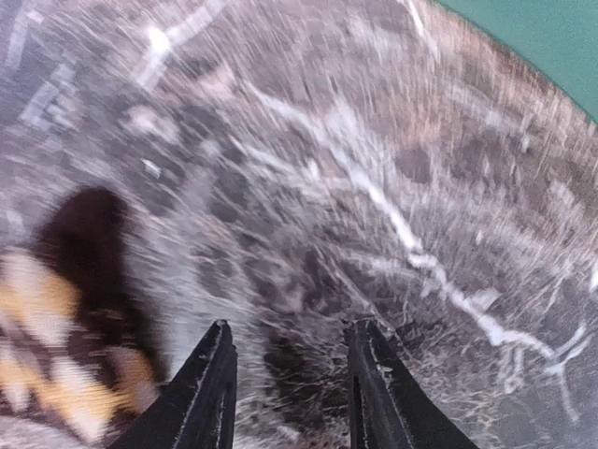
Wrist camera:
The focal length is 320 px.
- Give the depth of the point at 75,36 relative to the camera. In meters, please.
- 0.128 m.
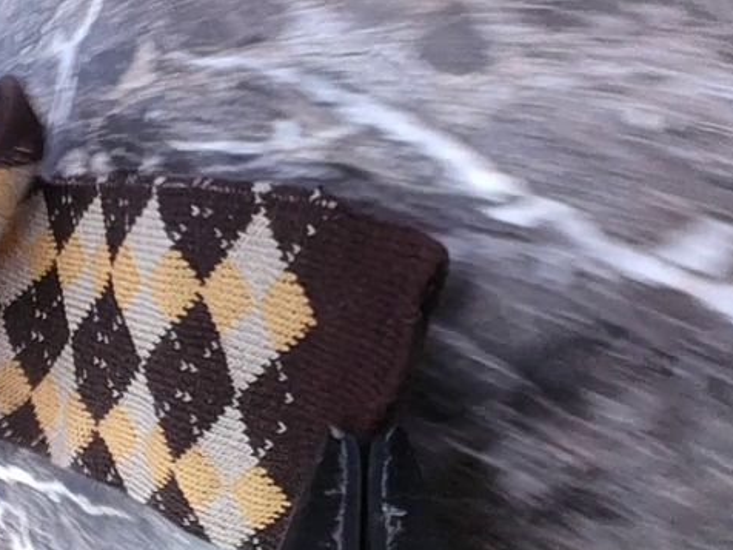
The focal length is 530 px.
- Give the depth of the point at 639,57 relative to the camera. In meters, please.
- 0.081 m.
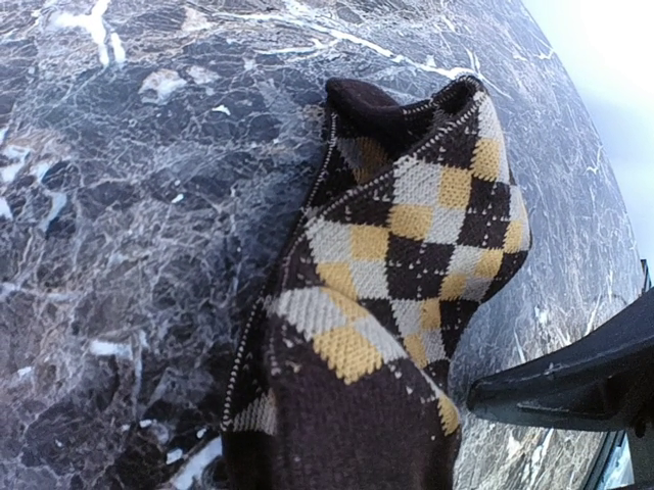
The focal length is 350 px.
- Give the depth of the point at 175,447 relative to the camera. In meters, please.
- 0.077 m.
